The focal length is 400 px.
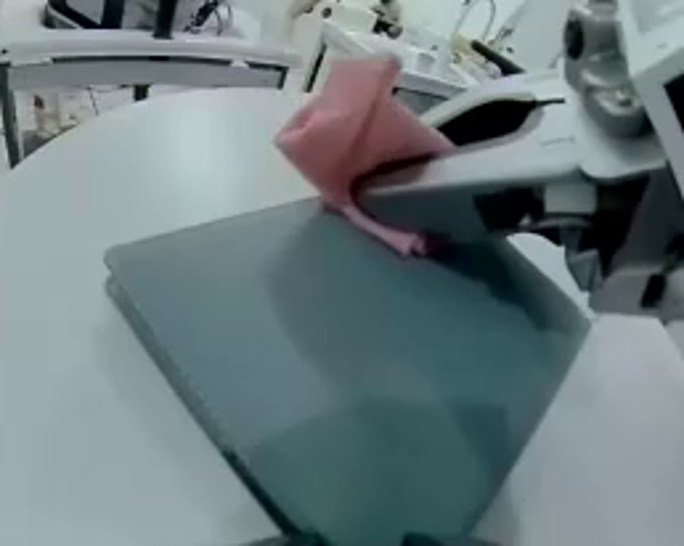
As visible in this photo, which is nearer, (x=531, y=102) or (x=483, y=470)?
(x=483, y=470)

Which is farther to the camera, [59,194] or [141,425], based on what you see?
[59,194]

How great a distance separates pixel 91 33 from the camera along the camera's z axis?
0.773 meters

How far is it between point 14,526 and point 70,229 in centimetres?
11.9

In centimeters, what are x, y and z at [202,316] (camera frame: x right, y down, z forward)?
(-4.7, 1.4, 12.9)

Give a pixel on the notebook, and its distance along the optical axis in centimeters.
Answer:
[345, 364], 13.3 centimeters

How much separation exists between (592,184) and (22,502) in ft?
0.688

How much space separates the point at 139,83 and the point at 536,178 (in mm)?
1012

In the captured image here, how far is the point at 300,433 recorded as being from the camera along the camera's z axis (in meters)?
0.115

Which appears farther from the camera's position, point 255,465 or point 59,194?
point 59,194

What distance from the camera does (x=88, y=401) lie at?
110mm

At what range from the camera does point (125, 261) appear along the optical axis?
139 mm

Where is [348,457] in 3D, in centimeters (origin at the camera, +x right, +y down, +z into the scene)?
(0.2, 5.6, 11.3)

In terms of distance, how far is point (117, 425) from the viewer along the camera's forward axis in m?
0.108

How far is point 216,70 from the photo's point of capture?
972 mm

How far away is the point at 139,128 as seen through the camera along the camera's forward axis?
0.734 ft

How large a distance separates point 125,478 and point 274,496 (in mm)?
44

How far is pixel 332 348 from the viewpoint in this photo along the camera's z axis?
136 millimetres
